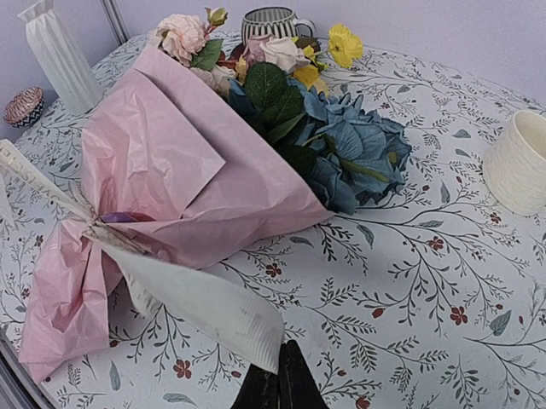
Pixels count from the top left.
Q: Camera distance of the surface at 169,83?
A: approx. 21.3 centimeters
Q: I'm wondering how far the surface at 280,92 is from the surface at 169,83.
A: approx. 9.3 centimeters
Q: Depth estimate for the surface at 285,122, please.
A: approx. 23.1 centimeters
Q: What distance is the surface at 495,314 from the camera at?
A: approx. 20.5 centimeters
Q: In the actual world, the surface at 285,122 is how far from the surface at 485,194?
A: approx. 25.0 centimeters
Q: Is the separation between the surface at 176,322 and the camera under 50 centimeters?
A: yes
